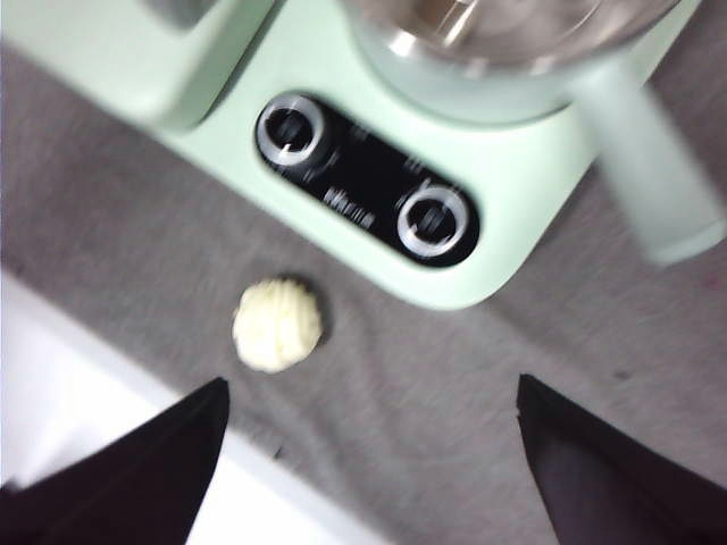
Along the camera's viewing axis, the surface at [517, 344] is 32 centimeters out.
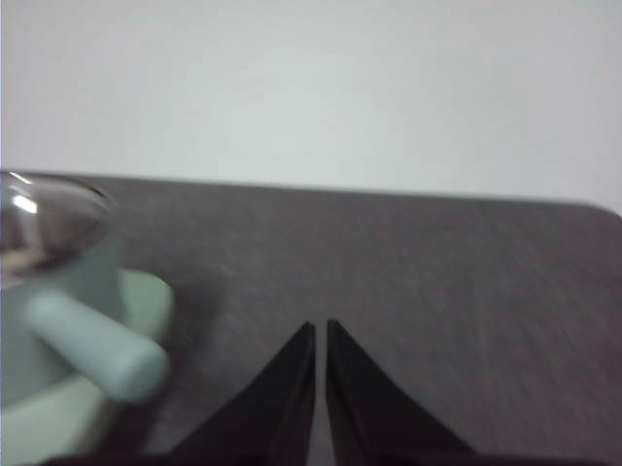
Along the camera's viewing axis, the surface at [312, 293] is 47 centimeters out.
